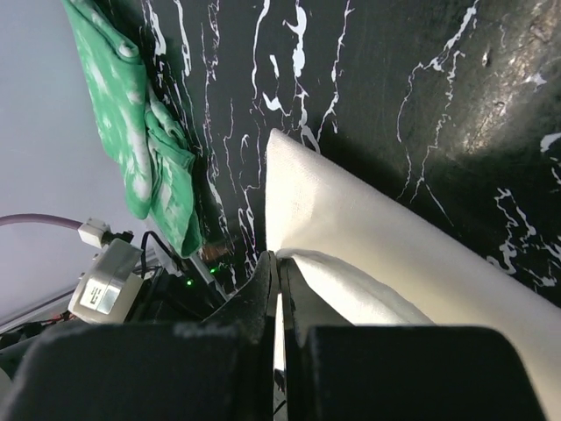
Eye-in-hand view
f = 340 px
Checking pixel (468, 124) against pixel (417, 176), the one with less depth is pixel (468, 124).
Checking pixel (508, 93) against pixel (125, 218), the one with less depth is pixel (508, 93).
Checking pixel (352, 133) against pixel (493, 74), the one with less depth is pixel (493, 74).
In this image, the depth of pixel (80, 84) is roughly 536 mm.
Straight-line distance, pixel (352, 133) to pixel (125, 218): 735 mm.
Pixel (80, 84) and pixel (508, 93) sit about 611 mm from each other.
